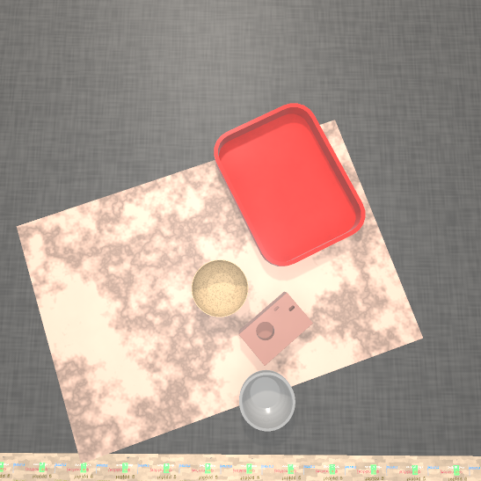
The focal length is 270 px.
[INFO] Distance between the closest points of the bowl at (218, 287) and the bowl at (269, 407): 0.107 metres
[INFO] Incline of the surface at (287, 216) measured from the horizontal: 0°
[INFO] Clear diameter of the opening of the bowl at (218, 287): 0.095 metres
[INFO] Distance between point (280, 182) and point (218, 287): 0.231 metres
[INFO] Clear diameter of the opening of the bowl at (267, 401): 0.084 metres
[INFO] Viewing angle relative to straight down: 7°
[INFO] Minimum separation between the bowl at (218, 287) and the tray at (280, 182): 0.048 metres
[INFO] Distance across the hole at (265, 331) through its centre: 0.032 metres
